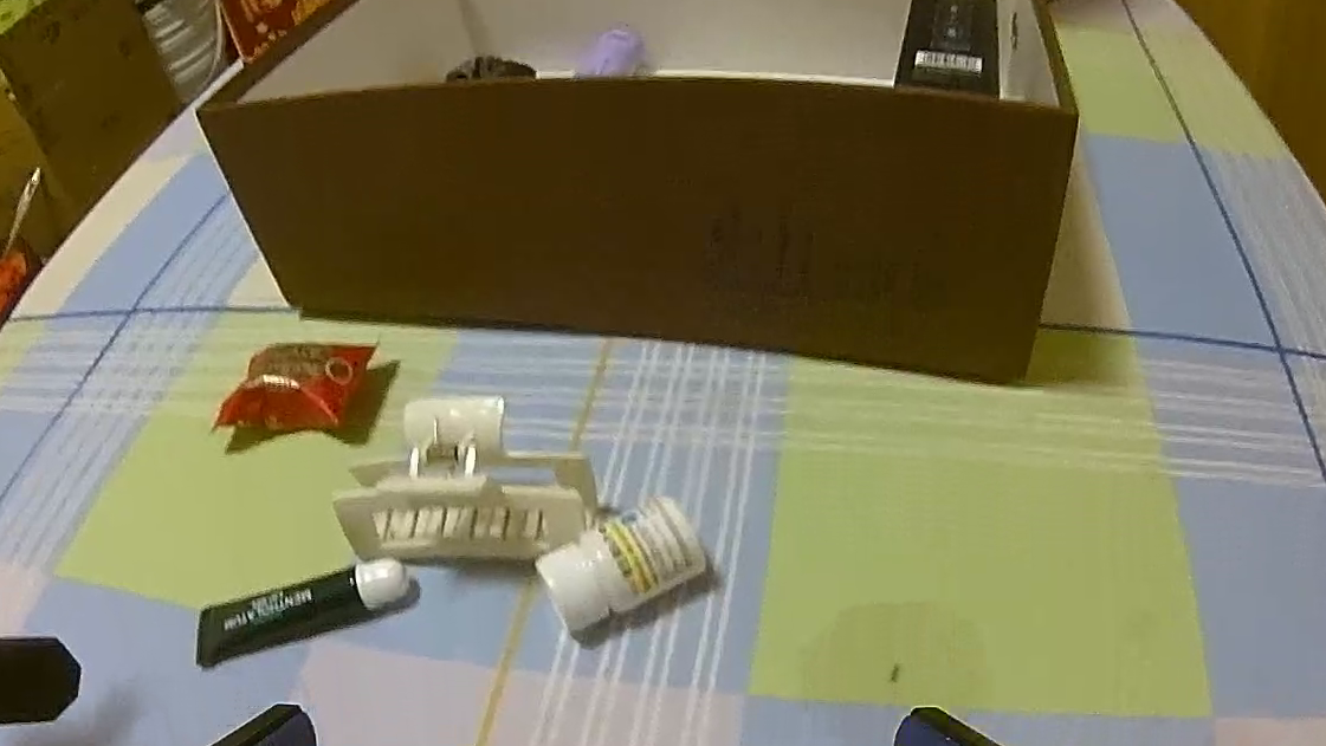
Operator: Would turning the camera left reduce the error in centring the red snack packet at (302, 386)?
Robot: yes
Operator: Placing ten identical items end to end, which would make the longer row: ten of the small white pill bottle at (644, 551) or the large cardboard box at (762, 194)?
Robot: the large cardboard box
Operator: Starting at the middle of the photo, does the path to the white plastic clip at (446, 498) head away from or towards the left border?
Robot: towards
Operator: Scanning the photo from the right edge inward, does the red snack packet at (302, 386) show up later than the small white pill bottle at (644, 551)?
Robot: yes
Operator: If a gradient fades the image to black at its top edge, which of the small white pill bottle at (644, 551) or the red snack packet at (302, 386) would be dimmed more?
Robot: the red snack packet
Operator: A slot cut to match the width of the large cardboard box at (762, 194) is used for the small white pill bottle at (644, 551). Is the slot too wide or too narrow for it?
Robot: too wide
